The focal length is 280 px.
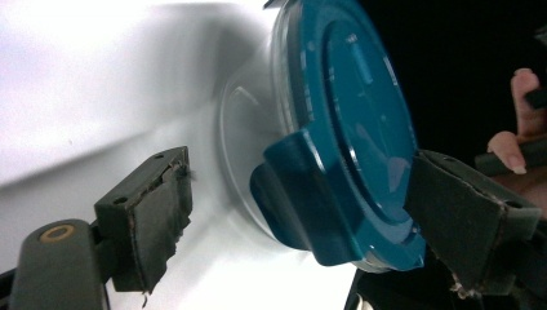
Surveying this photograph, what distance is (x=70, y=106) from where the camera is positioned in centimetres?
10.0

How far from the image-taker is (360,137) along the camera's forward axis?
0.118 m

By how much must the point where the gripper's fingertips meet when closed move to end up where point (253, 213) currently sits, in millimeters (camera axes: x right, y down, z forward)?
(-21, 25, 43)

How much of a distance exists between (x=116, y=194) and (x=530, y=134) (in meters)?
0.310

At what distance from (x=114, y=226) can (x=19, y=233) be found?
0.046 m

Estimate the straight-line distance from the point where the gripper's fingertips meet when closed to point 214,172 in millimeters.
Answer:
50

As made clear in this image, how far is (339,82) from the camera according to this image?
0.116 meters

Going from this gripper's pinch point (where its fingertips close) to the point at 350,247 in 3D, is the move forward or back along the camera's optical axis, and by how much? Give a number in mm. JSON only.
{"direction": "back", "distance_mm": 20}

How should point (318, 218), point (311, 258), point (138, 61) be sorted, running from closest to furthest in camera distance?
point (318, 218) < point (138, 61) < point (311, 258)

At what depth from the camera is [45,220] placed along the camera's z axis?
0.286ft

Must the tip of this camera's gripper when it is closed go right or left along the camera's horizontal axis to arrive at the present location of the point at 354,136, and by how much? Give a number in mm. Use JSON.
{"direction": "right", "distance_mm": 23}

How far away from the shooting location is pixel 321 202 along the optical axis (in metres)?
0.092

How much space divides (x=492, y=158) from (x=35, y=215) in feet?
1.063

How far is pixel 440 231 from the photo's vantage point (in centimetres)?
8.0

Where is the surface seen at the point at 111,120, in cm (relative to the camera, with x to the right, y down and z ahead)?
(-6.4, -1.4, 11.0)

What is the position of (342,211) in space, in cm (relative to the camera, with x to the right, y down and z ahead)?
(2.3, 1.8, 9.2)

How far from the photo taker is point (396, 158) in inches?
5.76

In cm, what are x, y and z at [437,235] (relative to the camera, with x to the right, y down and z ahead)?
(4.8, 2.3, 8.1)

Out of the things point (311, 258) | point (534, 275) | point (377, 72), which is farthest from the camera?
point (311, 258)

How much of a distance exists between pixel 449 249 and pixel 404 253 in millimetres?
50

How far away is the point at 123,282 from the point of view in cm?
6.6

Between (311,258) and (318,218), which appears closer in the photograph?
(318,218)

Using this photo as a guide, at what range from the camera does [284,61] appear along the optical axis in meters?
0.101

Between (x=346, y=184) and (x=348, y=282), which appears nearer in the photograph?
(x=346, y=184)

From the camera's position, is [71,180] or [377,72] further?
[377,72]

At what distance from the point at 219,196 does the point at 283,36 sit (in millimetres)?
81
